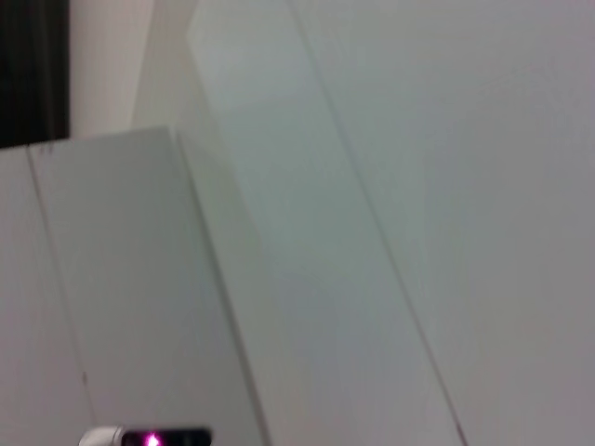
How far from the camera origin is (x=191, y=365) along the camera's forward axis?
3.937ft

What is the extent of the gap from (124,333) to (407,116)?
0.846 meters

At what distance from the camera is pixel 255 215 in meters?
0.982

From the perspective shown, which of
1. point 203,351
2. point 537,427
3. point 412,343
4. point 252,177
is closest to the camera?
point 537,427

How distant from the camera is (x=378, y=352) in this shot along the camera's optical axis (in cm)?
74.4

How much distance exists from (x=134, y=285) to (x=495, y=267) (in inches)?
35.09

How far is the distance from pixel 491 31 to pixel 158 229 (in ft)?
3.148

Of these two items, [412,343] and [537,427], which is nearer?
[537,427]

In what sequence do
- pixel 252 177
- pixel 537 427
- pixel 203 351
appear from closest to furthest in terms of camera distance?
pixel 537 427, pixel 252 177, pixel 203 351

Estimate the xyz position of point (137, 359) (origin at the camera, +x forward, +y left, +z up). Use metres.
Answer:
(1.176, 0.346, -0.278)

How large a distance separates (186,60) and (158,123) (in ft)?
1.021

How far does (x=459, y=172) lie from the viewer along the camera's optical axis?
0.534 metres

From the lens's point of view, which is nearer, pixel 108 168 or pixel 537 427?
pixel 537 427

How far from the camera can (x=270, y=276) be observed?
1.013 m

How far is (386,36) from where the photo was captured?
576 mm

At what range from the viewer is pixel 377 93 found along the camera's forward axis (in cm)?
61.2

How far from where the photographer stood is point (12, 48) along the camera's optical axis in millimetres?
2832

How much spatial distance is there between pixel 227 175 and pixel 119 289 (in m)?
0.357

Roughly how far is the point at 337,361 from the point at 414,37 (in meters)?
0.501

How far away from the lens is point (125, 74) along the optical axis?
1.576 meters

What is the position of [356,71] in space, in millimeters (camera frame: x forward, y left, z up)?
(635, -59, 174)

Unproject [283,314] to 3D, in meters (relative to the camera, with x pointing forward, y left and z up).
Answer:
(0.984, 0.036, -0.156)
